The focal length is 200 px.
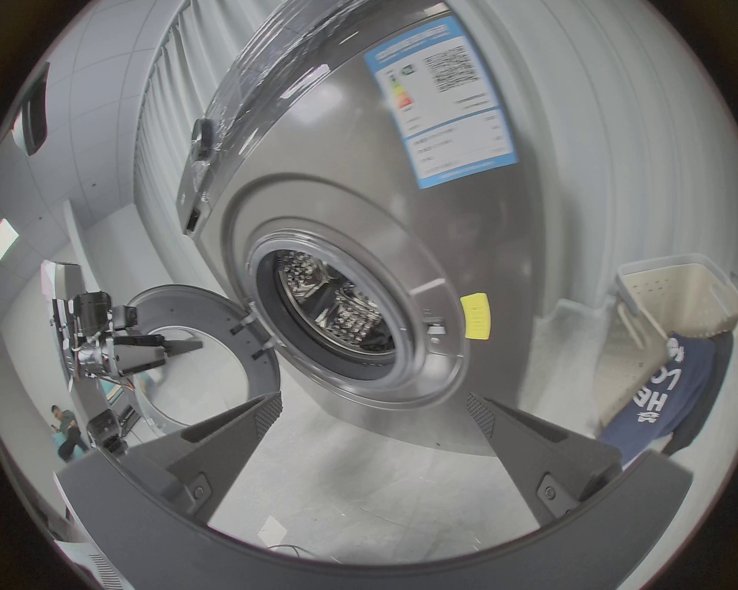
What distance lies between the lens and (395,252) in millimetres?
179

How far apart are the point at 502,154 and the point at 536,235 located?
60mm

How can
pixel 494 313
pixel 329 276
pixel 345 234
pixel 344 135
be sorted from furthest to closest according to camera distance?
pixel 329 276, pixel 345 234, pixel 494 313, pixel 344 135

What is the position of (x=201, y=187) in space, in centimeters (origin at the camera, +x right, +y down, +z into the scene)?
(-26.1, -16.7, 22.9)

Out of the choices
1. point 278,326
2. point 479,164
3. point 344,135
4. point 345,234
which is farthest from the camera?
point 278,326

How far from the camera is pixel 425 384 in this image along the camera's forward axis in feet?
0.919

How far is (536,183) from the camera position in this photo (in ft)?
0.307

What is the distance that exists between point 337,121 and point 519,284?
0.191 metres

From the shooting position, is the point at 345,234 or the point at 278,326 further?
the point at 278,326

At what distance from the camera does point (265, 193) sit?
0.664 feet

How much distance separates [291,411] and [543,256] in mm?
970

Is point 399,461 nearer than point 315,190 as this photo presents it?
No

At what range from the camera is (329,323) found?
63.8 centimetres

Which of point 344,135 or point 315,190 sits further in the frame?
point 315,190

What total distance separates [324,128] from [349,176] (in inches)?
1.82

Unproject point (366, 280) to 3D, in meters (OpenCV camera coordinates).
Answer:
(-0.003, -0.015, 0.211)

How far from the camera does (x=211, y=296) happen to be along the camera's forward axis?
1.173ft

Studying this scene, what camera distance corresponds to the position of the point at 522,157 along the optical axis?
8.9 cm

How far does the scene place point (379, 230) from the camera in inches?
6.78

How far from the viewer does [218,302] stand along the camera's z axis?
0.363 metres

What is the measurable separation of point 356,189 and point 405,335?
0.168 meters

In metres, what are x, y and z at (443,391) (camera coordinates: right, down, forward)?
(0.110, 0.144, 0.267)

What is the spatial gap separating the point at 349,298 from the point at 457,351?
524mm
